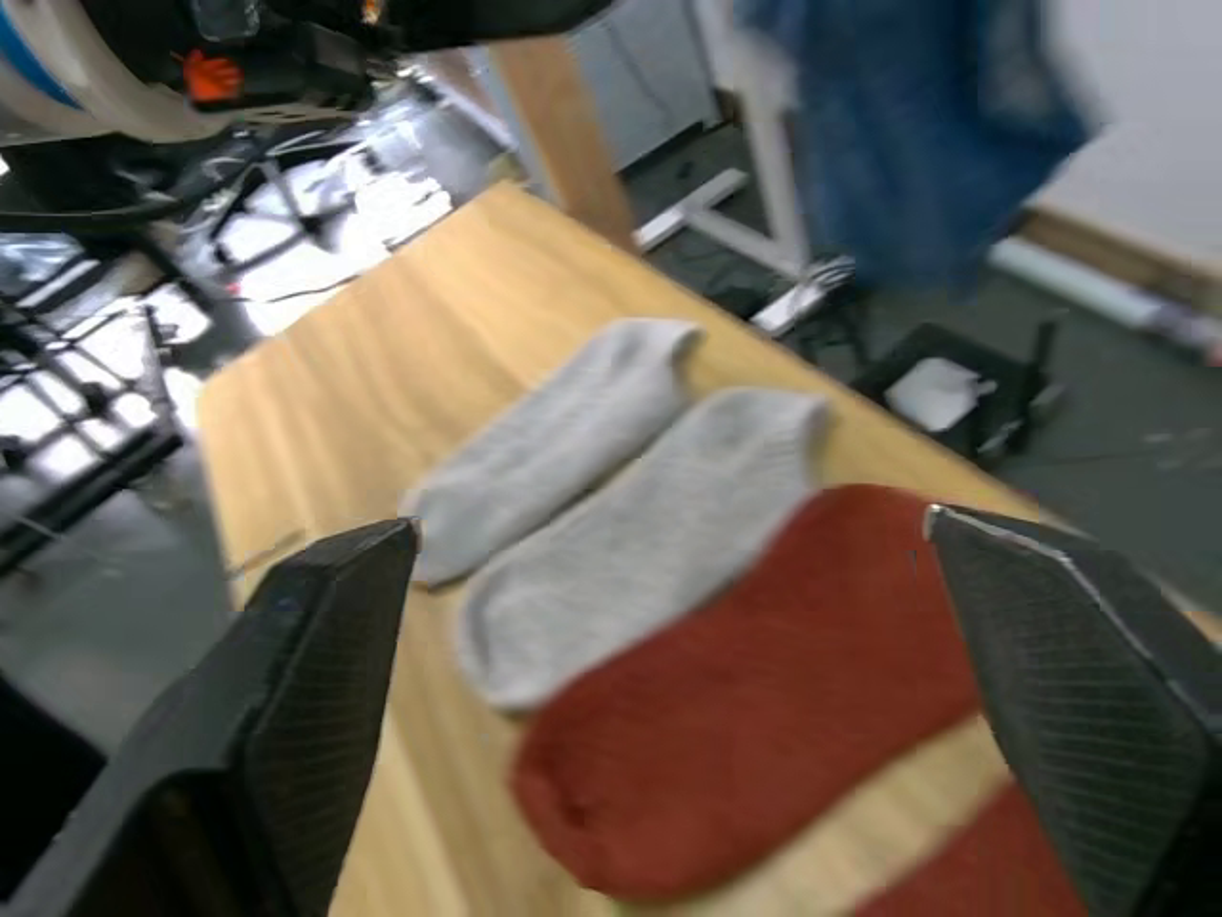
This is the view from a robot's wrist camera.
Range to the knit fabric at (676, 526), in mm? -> Around 283 mm
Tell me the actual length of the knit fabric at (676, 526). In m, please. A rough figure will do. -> Around 0.17 m
